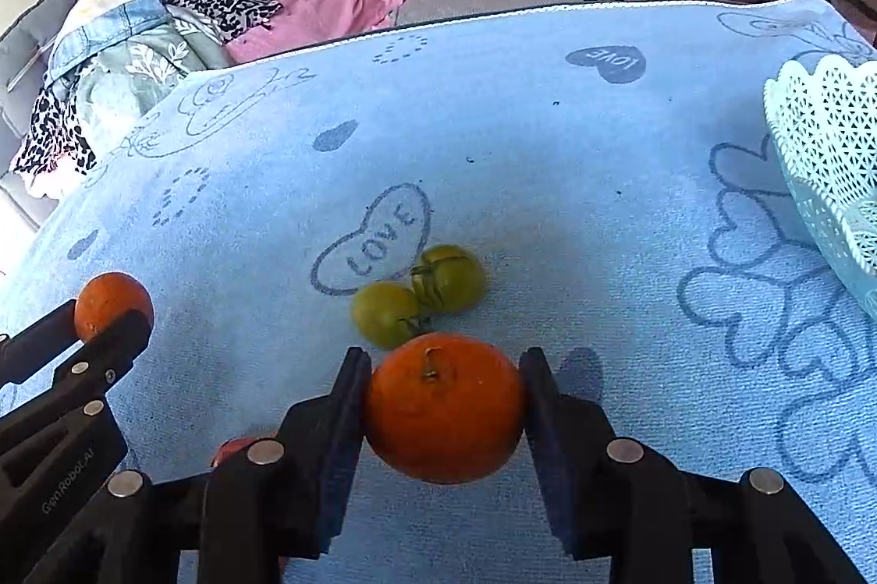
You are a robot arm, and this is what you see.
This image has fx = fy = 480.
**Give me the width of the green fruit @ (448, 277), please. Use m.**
0.030 m

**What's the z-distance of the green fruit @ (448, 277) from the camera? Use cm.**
18.8 cm

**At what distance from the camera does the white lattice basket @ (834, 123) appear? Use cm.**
18.8 cm

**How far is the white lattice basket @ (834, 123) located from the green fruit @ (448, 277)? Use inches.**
8.8 in

